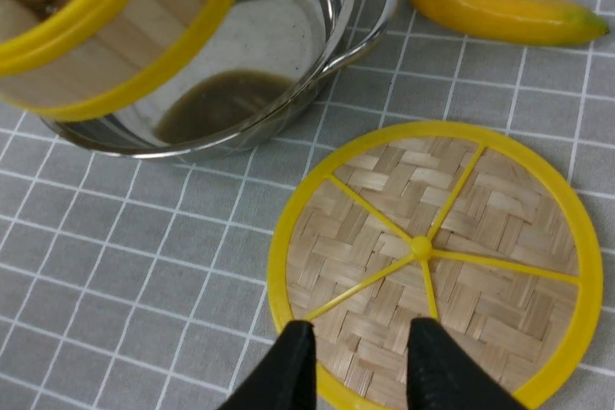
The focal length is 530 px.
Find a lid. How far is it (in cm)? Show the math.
Pixel: (435, 227)
Endpoints: (267, 282), (600, 255)
Apparent size = √((600 - 267)² + (282 - 255)²) = 334 px
Actual size ≈ 22.5 cm
Depth = focal length · actual size / apparent size = 530 · 22.5 / 334 = 35.7 cm
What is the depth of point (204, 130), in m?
0.46
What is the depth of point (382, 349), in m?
0.34
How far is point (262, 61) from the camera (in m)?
0.48
